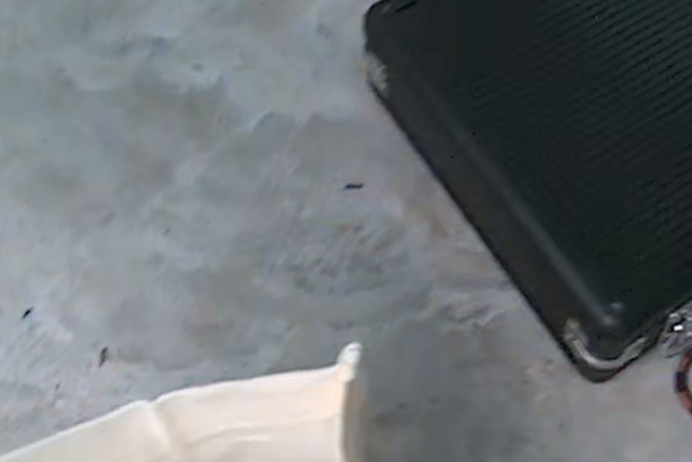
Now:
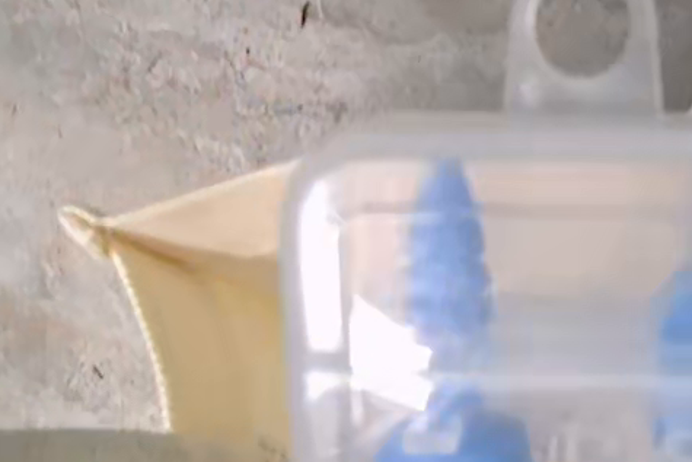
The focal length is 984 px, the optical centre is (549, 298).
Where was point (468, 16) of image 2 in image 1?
[229, 344]
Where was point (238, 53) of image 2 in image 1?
[49, 389]
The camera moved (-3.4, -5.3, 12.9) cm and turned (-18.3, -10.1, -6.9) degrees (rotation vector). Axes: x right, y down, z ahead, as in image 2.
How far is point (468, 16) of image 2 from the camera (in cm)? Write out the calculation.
Match in image 1: (229, 344)
Lens distortion: small, but non-square pixels can throw off triangulation
Depth ~ 34.3 cm
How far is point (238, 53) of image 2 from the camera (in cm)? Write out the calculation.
Match in image 1: (49, 389)
Lens distortion: small, but non-square pixels can throw off triangulation
Depth ~ 34.1 cm
